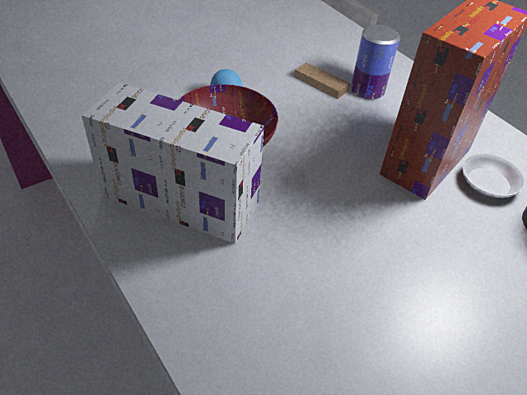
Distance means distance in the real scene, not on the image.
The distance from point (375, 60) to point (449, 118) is 26 cm.
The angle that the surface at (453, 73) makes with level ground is 90 deg.
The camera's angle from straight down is 43 deg.
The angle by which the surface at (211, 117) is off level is 0 deg.
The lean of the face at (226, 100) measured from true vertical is 36 deg.
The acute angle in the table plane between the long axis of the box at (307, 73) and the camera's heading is 53 deg.
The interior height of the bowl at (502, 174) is 2 cm.
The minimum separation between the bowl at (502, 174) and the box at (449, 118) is 1 cm.
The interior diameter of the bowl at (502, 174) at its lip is 9 cm.
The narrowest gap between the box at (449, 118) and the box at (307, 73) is 17 cm.
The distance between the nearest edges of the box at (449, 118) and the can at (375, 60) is 11 cm.
